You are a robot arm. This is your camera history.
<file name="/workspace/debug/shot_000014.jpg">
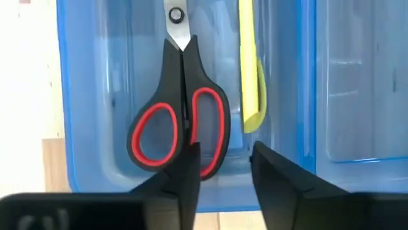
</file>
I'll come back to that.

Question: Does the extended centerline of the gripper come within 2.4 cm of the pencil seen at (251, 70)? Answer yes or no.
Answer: no

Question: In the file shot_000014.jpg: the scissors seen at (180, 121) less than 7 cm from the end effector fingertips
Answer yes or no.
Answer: yes

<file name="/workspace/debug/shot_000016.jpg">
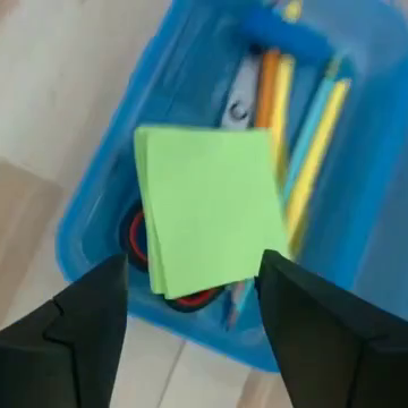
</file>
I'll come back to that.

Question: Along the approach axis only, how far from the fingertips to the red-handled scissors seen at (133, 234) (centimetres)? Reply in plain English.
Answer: Approx. 6.8 cm.

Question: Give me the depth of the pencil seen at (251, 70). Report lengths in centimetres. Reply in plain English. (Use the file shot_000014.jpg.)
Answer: About 14.3 cm.

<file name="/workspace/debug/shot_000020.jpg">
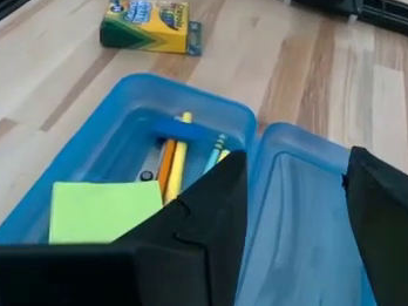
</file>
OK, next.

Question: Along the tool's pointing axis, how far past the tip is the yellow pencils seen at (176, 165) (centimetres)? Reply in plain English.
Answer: Around 19.6 cm forward.

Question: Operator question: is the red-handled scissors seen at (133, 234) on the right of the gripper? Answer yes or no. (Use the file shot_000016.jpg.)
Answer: no

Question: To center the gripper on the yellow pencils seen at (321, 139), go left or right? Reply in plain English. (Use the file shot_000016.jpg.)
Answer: Should be right.

